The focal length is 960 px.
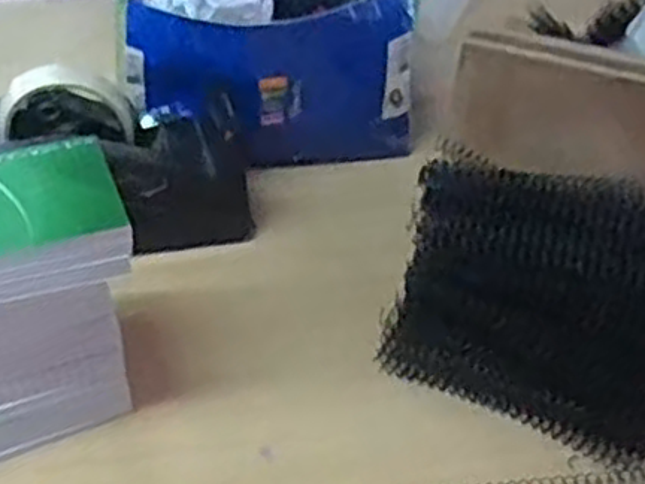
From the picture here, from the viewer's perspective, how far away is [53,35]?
910mm

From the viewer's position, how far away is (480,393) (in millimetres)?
580

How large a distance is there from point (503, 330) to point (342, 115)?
0.22 meters

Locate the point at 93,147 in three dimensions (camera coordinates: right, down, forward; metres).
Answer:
(-0.117, -0.049, 0.486)

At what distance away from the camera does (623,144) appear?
67.2 cm

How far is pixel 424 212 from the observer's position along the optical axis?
595 mm

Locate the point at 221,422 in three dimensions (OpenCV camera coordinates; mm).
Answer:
(-60, 107, 561)

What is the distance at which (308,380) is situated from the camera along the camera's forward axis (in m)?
0.59

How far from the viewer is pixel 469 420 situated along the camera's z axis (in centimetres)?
57.2

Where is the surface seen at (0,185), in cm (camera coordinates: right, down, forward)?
(-15.9, -2.8, 46.3)

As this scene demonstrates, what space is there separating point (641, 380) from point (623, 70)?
0.722ft

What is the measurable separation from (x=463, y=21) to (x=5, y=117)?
0.50 m

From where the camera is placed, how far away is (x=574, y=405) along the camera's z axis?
0.56m

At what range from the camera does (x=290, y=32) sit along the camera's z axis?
655 millimetres

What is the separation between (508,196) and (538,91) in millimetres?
122

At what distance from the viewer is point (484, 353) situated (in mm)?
578

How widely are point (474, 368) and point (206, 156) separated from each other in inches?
8.80

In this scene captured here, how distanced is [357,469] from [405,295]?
0.11 meters
